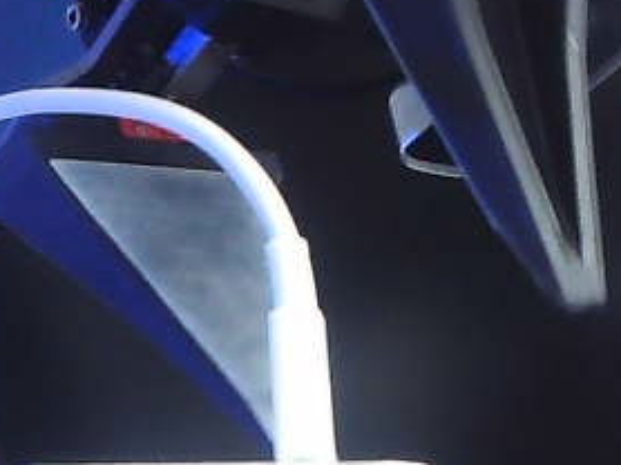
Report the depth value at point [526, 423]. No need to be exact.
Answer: Estimated at 39 centimeters.
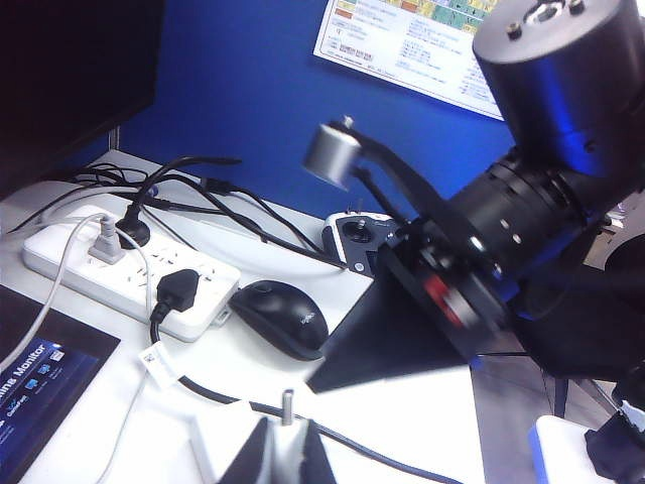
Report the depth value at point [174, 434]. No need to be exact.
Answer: Estimated at 35 centimeters.
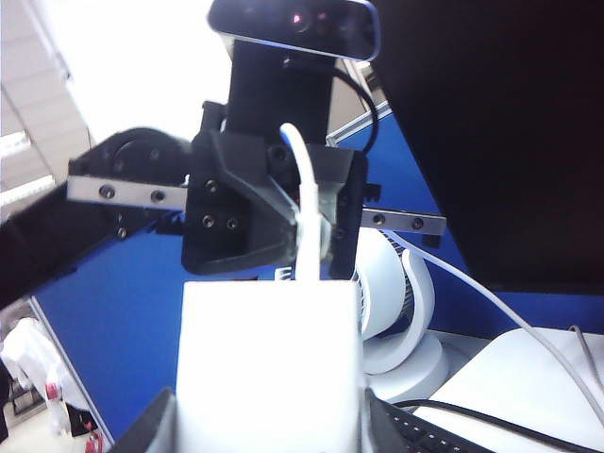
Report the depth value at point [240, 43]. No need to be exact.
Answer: Estimated at 20 centimeters.
